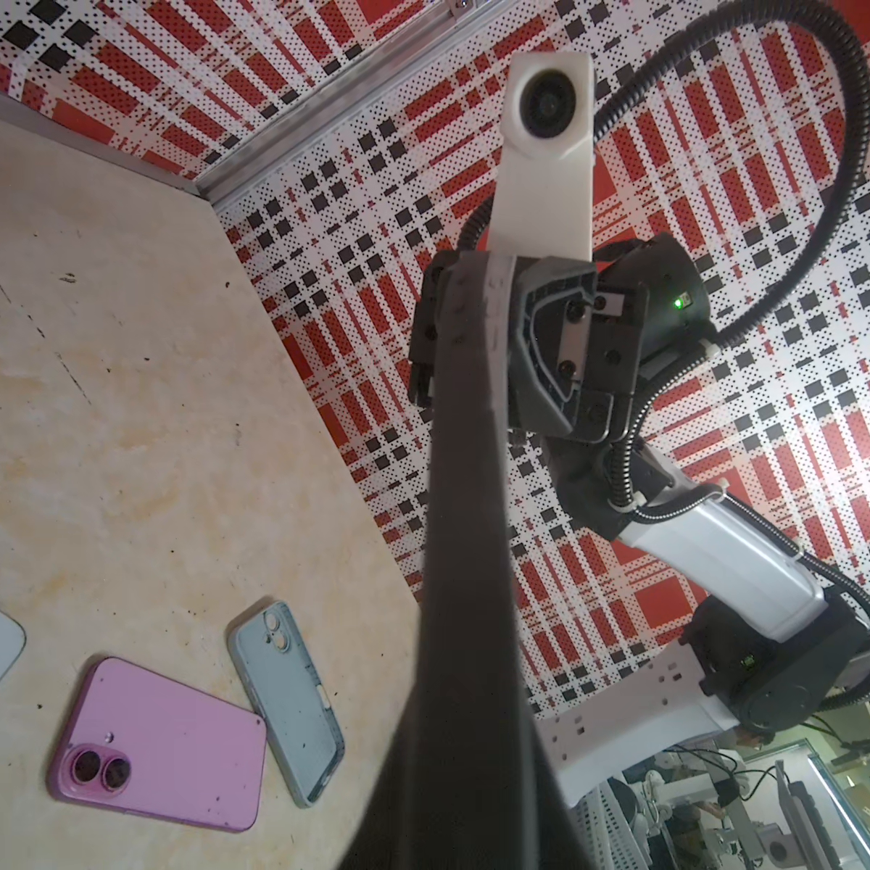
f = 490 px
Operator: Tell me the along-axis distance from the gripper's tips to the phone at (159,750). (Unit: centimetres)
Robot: Approx. 13.5 centimeters.
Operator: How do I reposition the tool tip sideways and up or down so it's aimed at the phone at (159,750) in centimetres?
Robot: Left: 19.1 centimeters; down: 22.3 centimeters.
